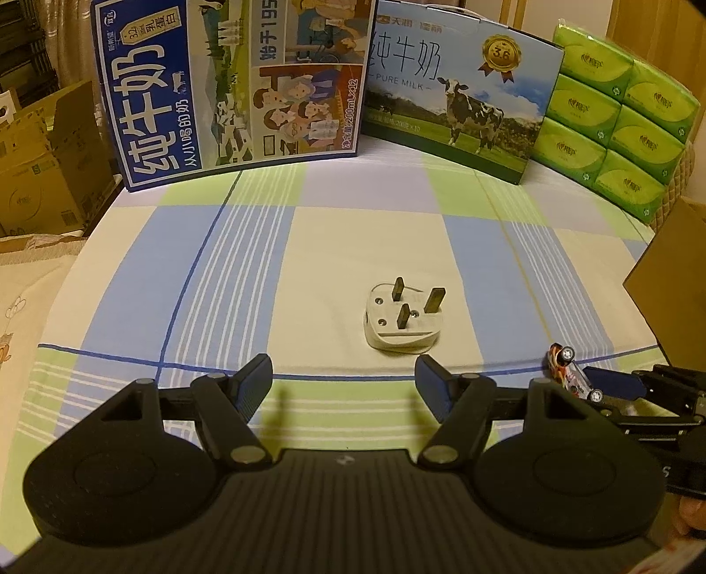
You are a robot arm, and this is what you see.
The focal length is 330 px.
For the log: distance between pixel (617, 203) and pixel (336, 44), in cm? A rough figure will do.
The distance is about 49 centimetres.

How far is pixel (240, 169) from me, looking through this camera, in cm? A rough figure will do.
34 centimetres from the camera.

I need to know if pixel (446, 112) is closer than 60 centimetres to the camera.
yes

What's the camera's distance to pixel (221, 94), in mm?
Its depth is about 272 millimetres.

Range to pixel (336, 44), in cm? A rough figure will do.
About 27 centimetres from the camera.

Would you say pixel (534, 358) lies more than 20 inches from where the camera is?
no

